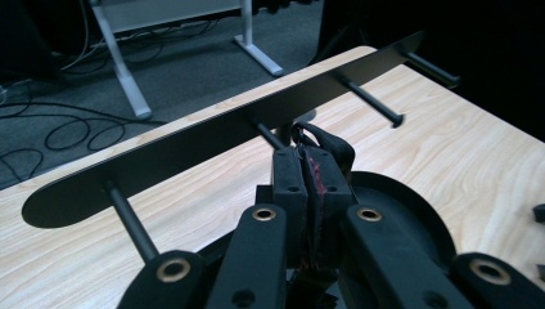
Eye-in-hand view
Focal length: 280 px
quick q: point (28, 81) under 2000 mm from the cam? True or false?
true
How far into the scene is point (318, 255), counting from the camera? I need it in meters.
approx. 0.082 m
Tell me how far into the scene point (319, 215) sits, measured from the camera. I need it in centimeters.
approx. 7.9 cm
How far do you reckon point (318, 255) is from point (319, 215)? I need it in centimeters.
approx. 1.3 cm
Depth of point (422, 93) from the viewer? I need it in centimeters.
approx. 46.5 cm
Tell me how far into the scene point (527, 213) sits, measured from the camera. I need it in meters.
approx. 0.324 m
